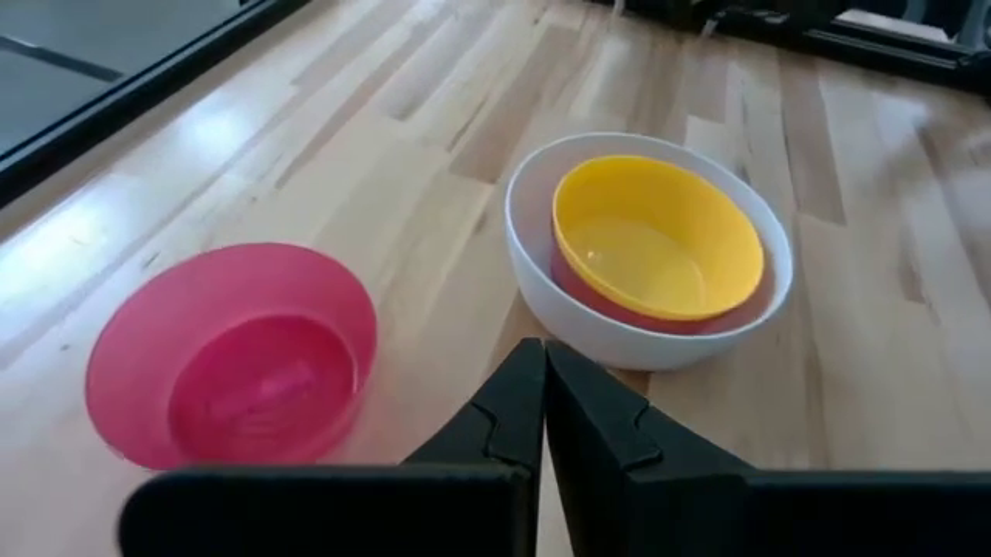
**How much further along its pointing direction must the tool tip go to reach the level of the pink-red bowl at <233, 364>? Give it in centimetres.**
14.2 cm

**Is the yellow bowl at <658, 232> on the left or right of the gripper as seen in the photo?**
right

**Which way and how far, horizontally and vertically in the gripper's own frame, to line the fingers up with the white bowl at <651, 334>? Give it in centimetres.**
6.1 cm right, 4.8 cm down

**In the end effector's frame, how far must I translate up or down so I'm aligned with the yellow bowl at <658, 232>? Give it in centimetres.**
3.0 cm down

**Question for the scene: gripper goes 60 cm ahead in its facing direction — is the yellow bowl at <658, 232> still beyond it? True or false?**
false

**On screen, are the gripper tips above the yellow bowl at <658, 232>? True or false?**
false

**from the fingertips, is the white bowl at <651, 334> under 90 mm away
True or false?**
false

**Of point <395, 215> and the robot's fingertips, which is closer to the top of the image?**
point <395, 215>

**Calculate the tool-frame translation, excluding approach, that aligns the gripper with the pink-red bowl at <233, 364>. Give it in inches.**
6.1 in left, 3.1 in down

